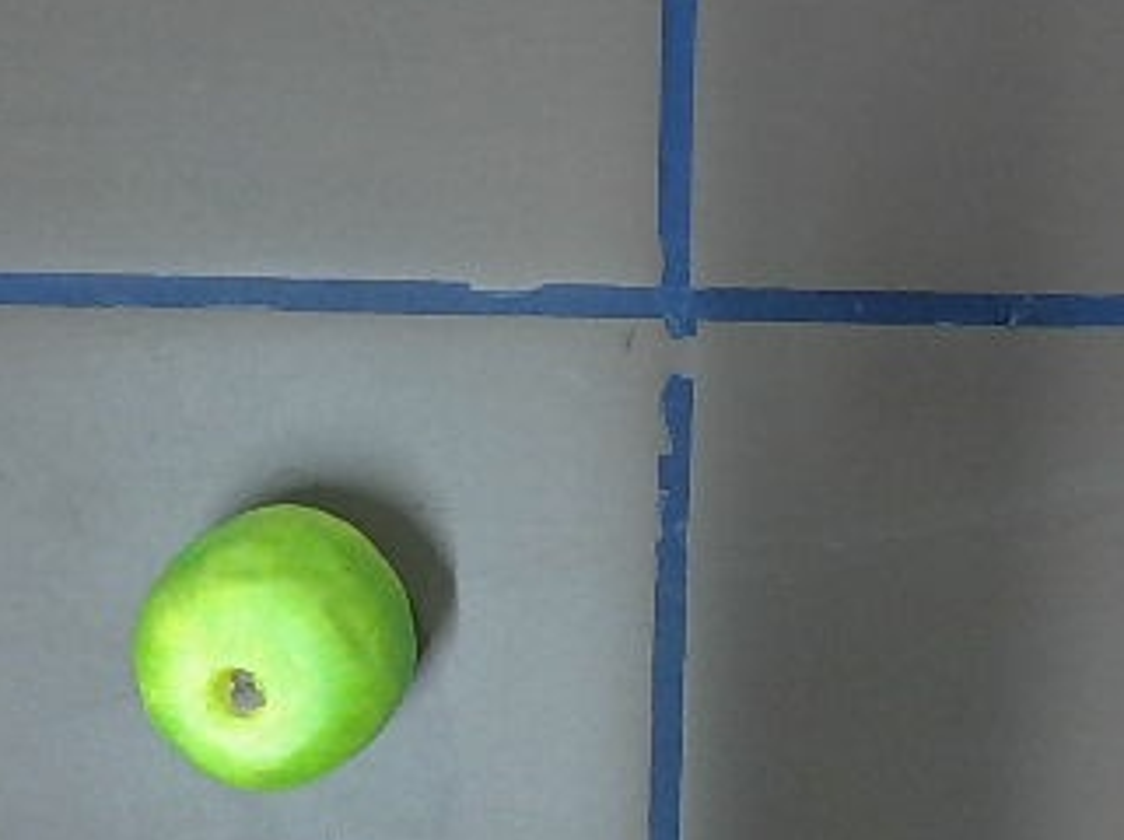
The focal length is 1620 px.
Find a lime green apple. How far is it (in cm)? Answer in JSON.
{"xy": [274, 649], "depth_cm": 44.6}
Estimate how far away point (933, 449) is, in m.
0.500
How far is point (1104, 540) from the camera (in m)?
0.503
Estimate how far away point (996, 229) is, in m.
0.490
